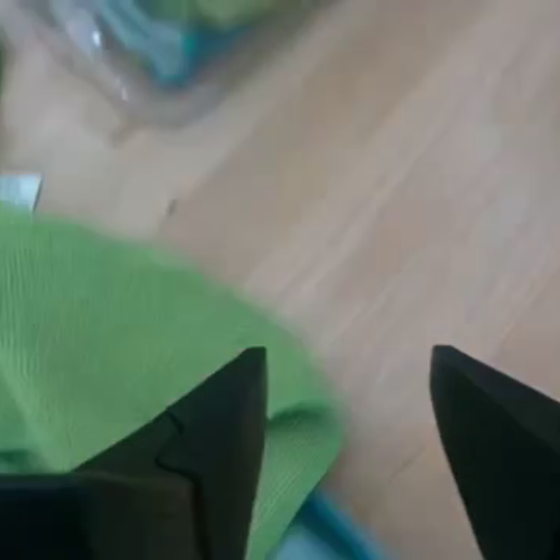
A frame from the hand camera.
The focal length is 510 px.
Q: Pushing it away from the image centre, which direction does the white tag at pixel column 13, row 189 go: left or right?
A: left
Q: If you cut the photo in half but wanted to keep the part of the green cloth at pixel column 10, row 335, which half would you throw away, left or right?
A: right
